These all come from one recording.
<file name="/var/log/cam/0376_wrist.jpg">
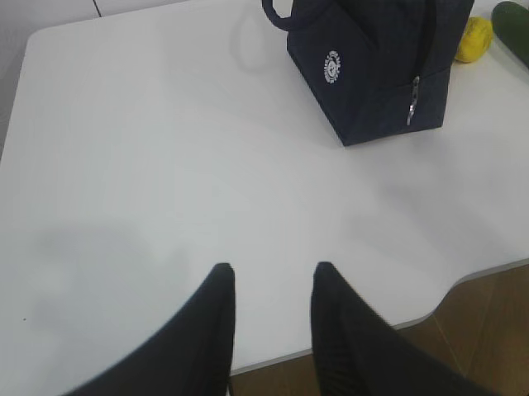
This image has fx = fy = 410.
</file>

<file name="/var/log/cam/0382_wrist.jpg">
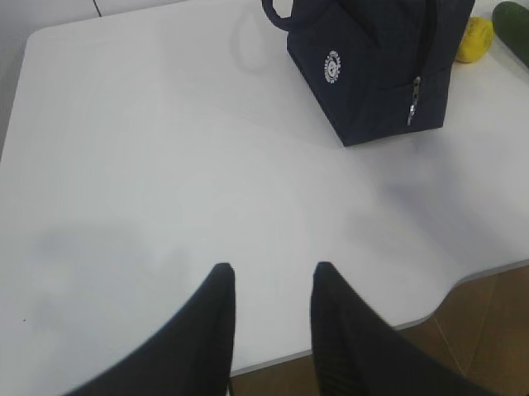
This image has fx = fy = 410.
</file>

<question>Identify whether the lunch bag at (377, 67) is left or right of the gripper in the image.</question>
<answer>right</answer>
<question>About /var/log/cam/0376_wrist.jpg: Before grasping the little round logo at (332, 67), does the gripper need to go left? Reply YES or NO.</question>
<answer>NO</answer>
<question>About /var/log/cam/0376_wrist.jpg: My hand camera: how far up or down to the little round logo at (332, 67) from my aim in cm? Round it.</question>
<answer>3 up</answer>
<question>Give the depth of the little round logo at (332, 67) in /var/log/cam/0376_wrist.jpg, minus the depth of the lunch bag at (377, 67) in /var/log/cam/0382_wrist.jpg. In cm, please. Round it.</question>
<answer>7</answer>
